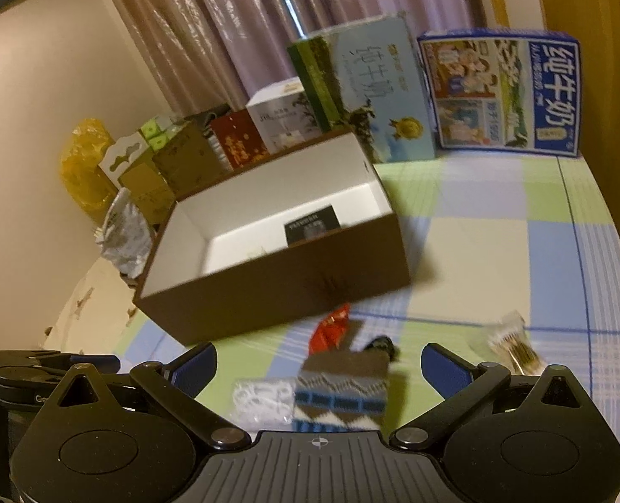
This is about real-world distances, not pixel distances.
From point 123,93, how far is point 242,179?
1668mm

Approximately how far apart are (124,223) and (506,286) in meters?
1.294

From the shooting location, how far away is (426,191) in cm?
47.9

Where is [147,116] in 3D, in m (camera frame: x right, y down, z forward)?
(-1.045, -0.879, 1.687)

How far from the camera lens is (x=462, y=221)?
1.339ft

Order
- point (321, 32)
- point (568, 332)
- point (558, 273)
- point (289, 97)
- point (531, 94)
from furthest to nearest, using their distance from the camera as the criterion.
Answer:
point (289, 97) > point (321, 32) > point (531, 94) > point (558, 273) > point (568, 332)

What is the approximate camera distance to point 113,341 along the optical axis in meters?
0.947

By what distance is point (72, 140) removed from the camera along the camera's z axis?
1212 millimetres

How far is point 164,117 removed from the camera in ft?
4.320

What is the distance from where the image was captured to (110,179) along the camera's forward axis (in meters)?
1.265

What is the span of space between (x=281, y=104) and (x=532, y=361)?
56.1 cm

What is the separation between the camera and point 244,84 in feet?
4.878

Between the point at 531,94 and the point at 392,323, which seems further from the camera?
the point at 531,94

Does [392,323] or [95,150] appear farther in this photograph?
[95,150]

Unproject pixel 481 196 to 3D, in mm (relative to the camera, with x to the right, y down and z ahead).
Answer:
(264, -88, 427)

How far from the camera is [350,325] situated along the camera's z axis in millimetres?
363

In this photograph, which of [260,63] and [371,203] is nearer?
[371,203]

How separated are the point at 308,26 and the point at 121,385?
1.496 m

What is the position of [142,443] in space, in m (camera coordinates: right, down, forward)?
(-0.034, 0.038, 0.047)

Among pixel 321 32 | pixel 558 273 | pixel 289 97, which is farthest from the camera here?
pixel 289 97

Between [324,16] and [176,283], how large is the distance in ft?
4.266

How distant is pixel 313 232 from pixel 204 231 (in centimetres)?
26.4

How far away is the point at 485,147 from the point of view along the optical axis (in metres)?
0.493
